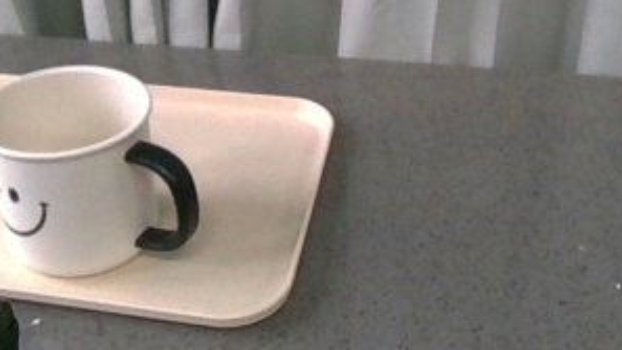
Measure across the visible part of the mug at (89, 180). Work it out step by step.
Real span ~ 12.0 cm
Endpoints: (55, 67), (115, 264)
Apparent span = sqrt((115 - 55)**2 + (264 - 67)**2) = 206 px
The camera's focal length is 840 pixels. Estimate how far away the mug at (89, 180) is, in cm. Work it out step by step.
Distance = focal length * real span / apparent span = 840 * 12.0 / 206 = 48.9 cm
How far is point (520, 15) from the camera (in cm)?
65.6
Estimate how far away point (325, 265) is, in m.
0.47
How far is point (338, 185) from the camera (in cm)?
54.1
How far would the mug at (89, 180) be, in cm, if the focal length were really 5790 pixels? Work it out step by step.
Distance = focal length * real span / apparent span = 5790 * 12.0 / 206 = 337.3 cm
